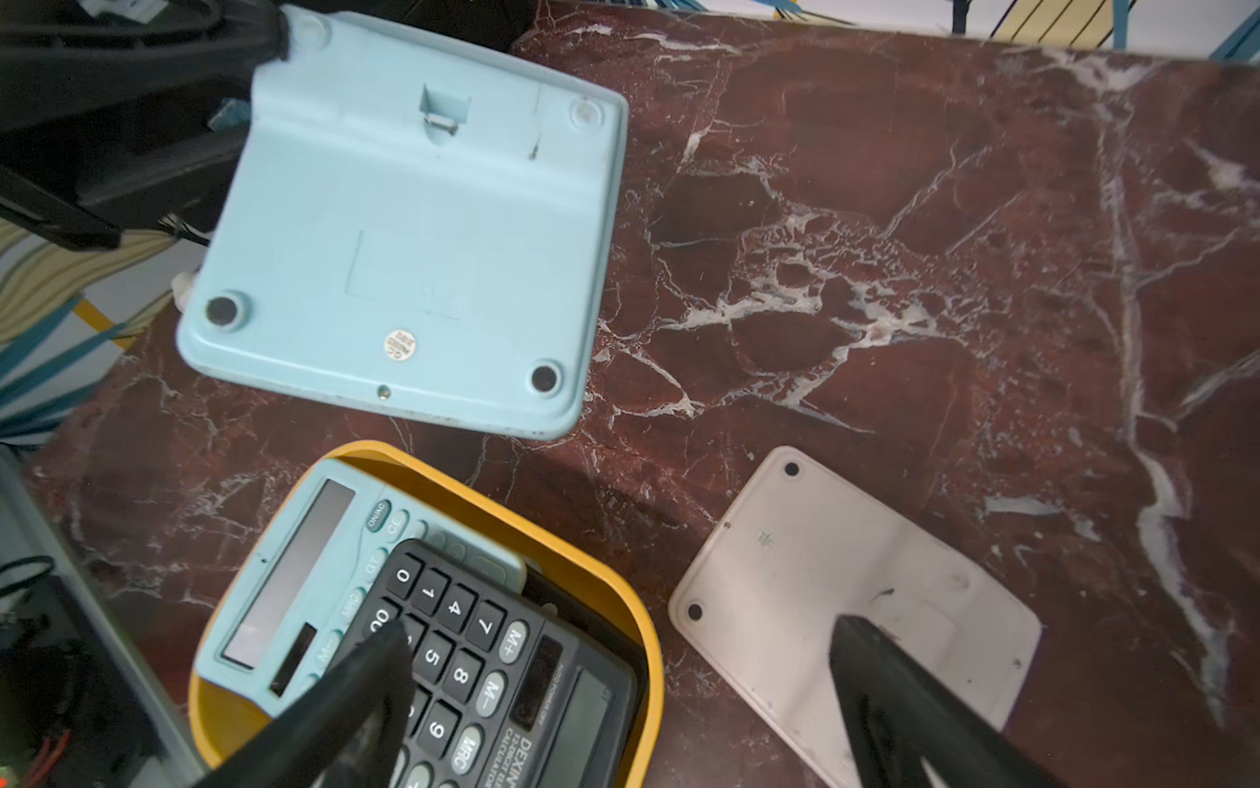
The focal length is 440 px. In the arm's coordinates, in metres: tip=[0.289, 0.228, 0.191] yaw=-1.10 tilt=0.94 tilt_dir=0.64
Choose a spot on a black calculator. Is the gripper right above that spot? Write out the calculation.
Black calculator: pixel (527, 699)
Going straight down, the gripper lands at: (689, 629)
Gap right in the picture: about -0.070 m
Gap up in the picture: about -0.027 m
Picture right, in the arm's axes = (cos(yaw), sin(yaw)) = (cos(-1.10), sin(-1.10)) = (0.454, -0.891)
Picture up, in the arm's axes = (-sin(yaw), cos(yaw)) = (0.891, 0.454)
Move = gap right * picture right + gap up * picture up = -0.070 * (0.454, -0.891) + (-0.027) * (0.891, 0.454) = (-0.056, 0.050) m
Goal = tip + move = (0.289, 0.228) + (-0.056, 0.050) = (0.233, 0.278) m
Length of the move = sqrt((-0.056)^2 + 0.050^2) = 0.075 m
Lined up (within 0.02 m)? 0.075 >= 0.02, so no
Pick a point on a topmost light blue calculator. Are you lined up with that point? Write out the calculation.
Topmost light blue calculator: pixel (400, 288)
Going straight down, the gripper lands at: (689, 629)
Gap right in the picture: about -0.066 m
Gap up in the picture: about 0.087 m
Picture right, in the arm's axes = (cos(yaw), sin(yaw)) = (cos(-1.10), sin(-1.10)) = (0.454, -0.891)
Picture up, in the arm's axes = (-sin(yaw), cos(yaw)) = (0.891, 0.454)
Move = gap right * picture right + gap up * picture up = -0.066 * (0.454, -0.891) + 0.087 * (0.891, 0.454) = (0.048, 0.098) m
Goal = tip + move = (0.289, 0.228) + (0.048, 0.098) = (0.337, 0.326) m
Length of the move = sqrt(0.048^2 + 0.098^2) = 0.109 m
Lined up (within 0.02 m)? 0.109 >= 0.02, so no
